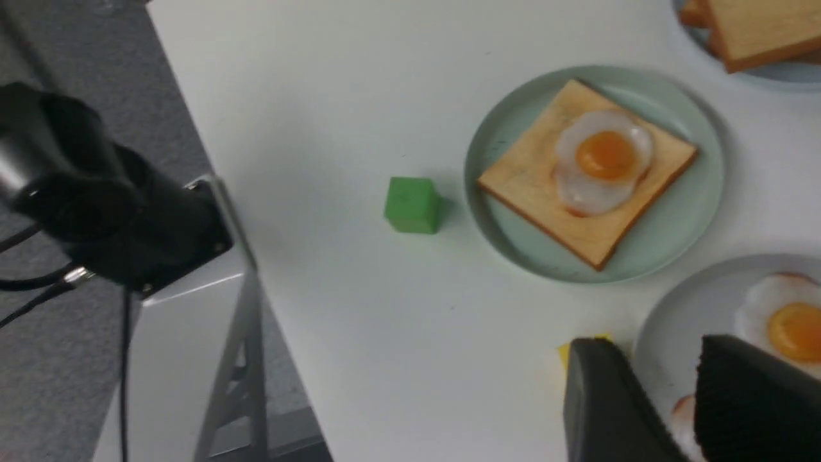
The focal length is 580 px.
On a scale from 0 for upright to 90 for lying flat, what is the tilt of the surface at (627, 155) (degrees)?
71 degrees
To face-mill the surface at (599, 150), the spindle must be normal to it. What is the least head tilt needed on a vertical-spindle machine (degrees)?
4 degrees
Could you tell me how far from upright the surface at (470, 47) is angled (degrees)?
90 degrees
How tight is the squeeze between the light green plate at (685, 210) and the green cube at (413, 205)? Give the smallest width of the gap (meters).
0.02 metres
